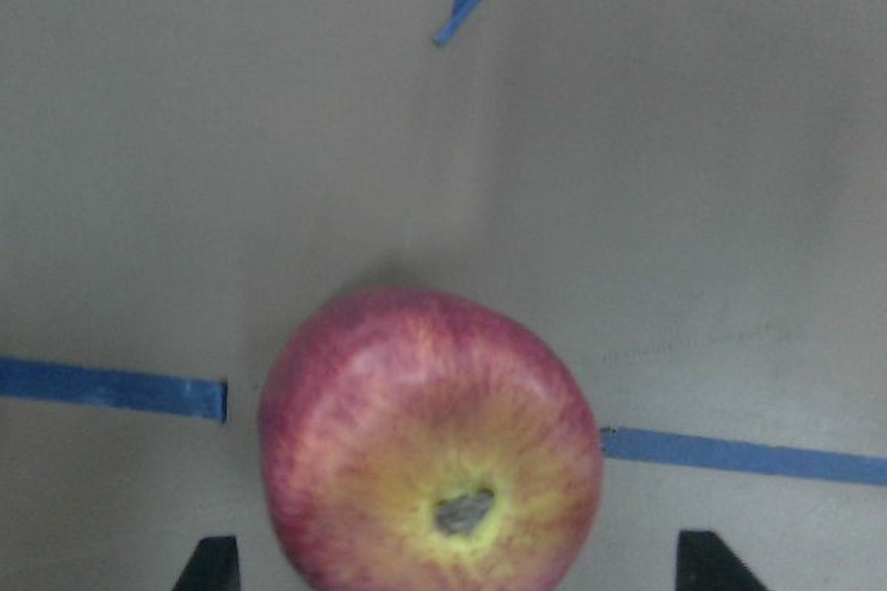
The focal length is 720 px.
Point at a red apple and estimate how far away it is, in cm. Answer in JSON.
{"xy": [429, 437], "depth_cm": 14.3}
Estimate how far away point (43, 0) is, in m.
0.165
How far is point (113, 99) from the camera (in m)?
0.172
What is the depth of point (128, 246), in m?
0.178
